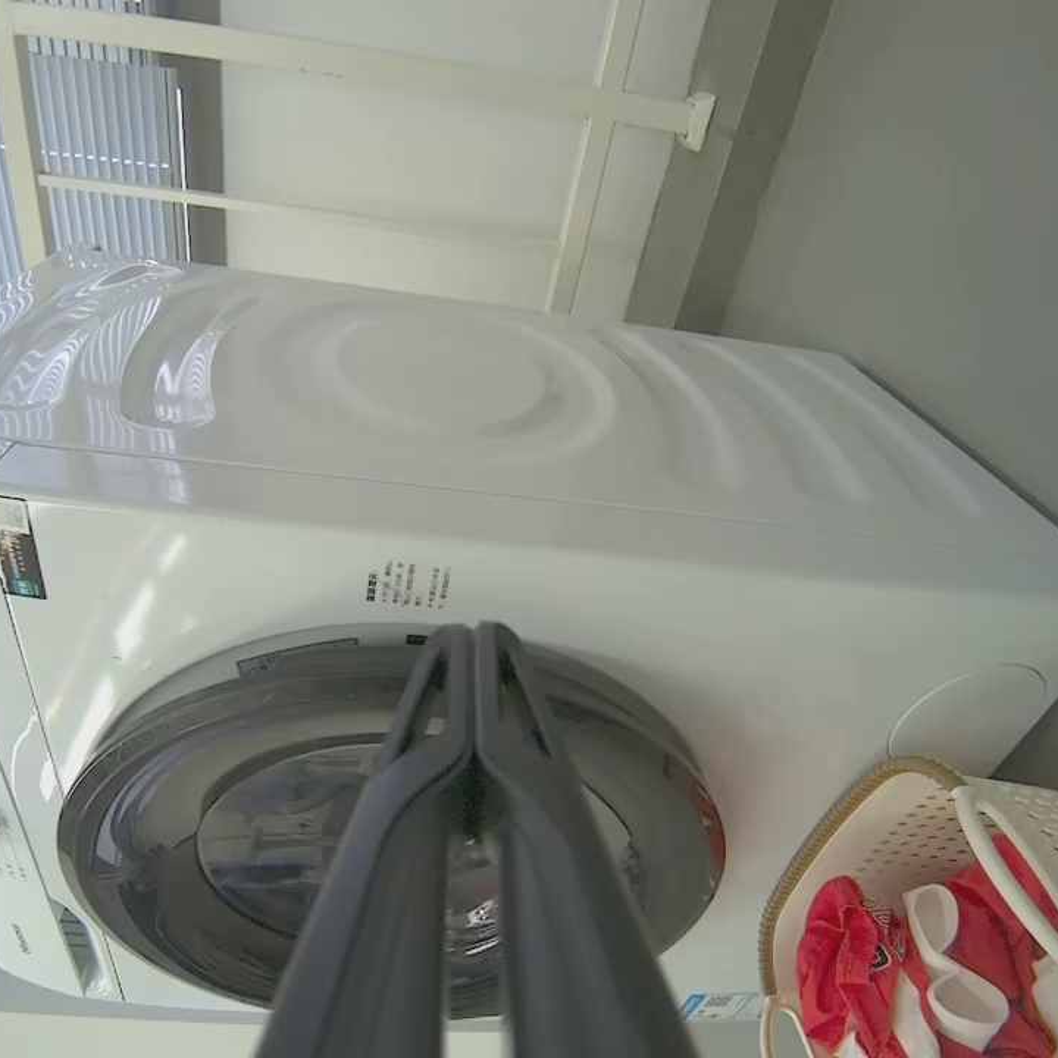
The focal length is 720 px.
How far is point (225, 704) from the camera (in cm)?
43.6
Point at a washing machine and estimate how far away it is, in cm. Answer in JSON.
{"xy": [153, 504], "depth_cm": 40.7}
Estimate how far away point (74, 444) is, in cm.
44.7
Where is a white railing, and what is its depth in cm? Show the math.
Position in the image: (604, 105)
Endpoints: (6, 155), (607, 155)
Span in the image = 607 - 6 = 601 px
Actual span ≈ 92.3 cm
Depth = focal length · actual span / span in the image = 720 · 92.3 / 601 = 110.6 cm
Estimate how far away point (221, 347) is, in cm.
60.4
